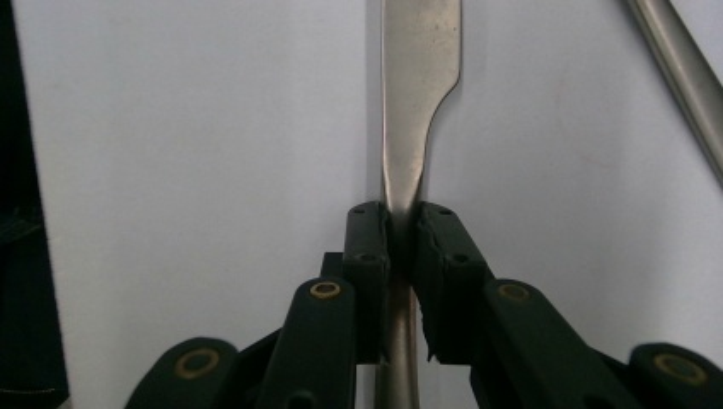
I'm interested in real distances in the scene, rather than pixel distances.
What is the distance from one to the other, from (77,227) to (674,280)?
23.1cm

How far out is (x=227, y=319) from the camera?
0.149 m

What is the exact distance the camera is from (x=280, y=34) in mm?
134

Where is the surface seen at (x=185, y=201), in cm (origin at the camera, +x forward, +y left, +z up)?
(14.2, 6.8, 0.1)

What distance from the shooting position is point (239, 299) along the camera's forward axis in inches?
5.83

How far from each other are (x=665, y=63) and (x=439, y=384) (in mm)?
140

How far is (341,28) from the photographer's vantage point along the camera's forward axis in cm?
13.3

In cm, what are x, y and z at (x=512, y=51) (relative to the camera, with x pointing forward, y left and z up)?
(12.8, -5.2, 5.3)

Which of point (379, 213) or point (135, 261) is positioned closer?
point (379, 213)

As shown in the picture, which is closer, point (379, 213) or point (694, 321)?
point (379, 213)

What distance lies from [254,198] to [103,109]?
0.212 feet

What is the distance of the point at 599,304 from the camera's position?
0.141 meters

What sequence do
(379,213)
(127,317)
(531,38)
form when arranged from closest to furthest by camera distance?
(379,213), (531,38), (127,317)

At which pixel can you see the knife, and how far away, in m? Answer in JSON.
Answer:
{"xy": [418, 77], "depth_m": 0.101}

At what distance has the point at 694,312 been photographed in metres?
0.142

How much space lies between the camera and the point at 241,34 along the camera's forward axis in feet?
0.438

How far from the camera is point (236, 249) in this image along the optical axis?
14.5cm

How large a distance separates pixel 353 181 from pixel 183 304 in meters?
0.084
